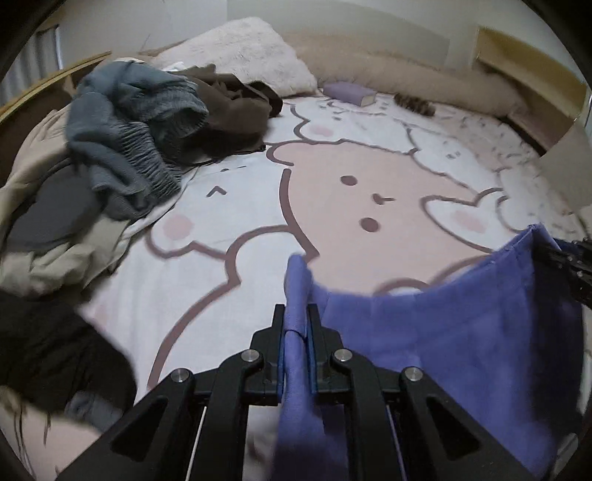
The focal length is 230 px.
**Depth of pixel x=103, y=189 from the viewer in centimetres? Reply in plain English.**
About 19.5 centimeters from the camera.

**Depth of pixel x=376, y=243 from the viewer in centimetres? Reply in plain English.**
About 24.2 centimeters from the camera.

**Depth of pixel x=332, y=199 from the viewer in centimetres? Reply in plain English.**
About 28.1 centimeters from the camera.

**Depth of pixel x=175, y=284 from the viewer in centimetres? Reply in plain English.**
About 21.2 centimeters from the camera.

**Depth of pixel x=326, y=179 from the viewer in centimetres? Reply in plain English.**
About 30.7 centimeters from the camera.

**Depth of pixel x=438, y=204 from the viewer in centimetres? Reply in plain English.**
About 29.1 centimeters from the camera.

